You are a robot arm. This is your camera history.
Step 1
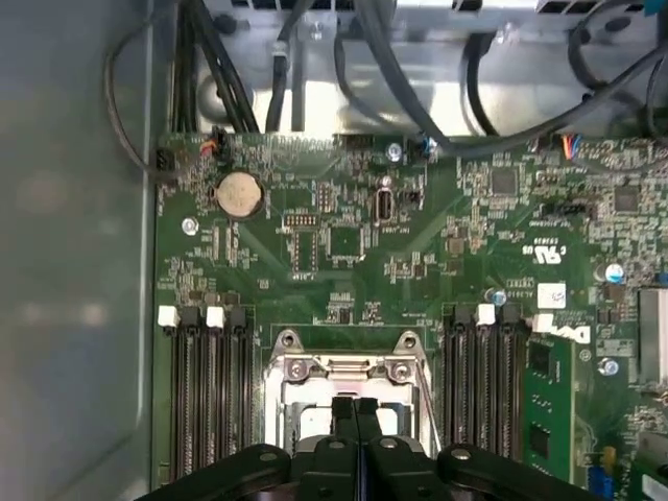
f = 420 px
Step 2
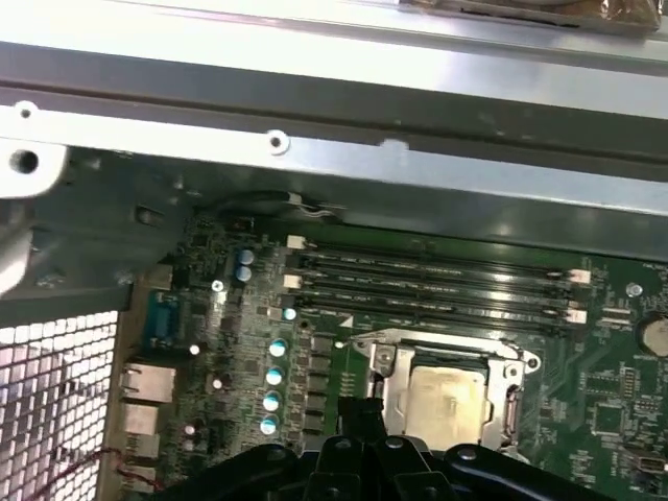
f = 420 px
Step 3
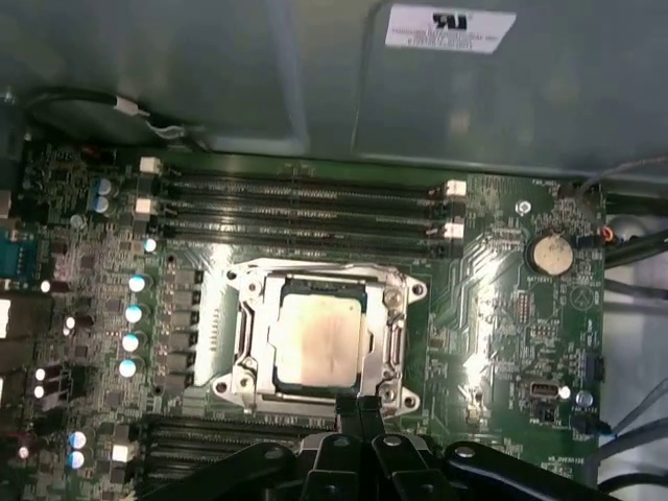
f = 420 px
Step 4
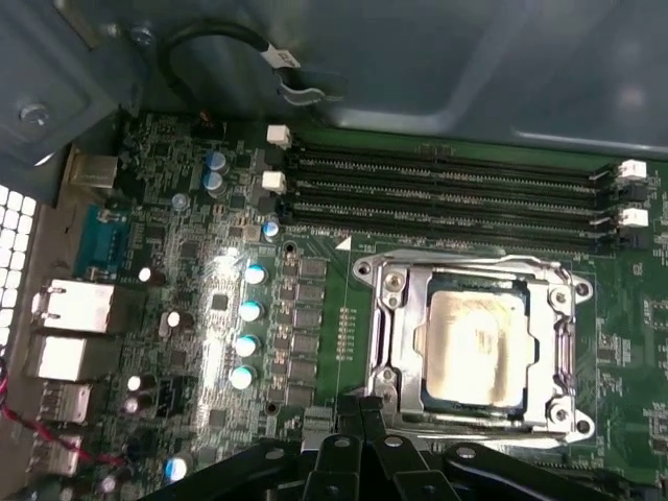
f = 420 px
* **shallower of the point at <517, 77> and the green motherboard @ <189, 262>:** the point at <517, 77>
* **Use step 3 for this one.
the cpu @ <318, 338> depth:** 7.9 inches
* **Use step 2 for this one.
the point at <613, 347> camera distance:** 8.9 inches
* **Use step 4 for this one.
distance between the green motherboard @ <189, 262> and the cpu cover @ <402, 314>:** 3.6 inches
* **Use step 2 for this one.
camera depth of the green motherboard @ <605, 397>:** 8.8 inches
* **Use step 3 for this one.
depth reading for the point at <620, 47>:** 4.2 inches
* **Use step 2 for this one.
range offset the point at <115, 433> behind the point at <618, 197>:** 4.6 inches
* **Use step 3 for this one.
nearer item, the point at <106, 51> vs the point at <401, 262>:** the point at <106, 51>
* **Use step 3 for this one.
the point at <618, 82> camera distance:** 4.8 inches
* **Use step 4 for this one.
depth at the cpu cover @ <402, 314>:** 6.6 inches
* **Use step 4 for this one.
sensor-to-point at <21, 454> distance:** 5.6 inches
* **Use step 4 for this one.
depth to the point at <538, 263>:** 6.9 inches
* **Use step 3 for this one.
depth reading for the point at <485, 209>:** 8.4 inches
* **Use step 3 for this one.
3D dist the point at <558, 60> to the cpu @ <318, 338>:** 5.7 inches
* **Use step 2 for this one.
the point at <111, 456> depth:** 7.7 inches
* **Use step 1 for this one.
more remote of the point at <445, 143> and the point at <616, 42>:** the point at <616, 42>
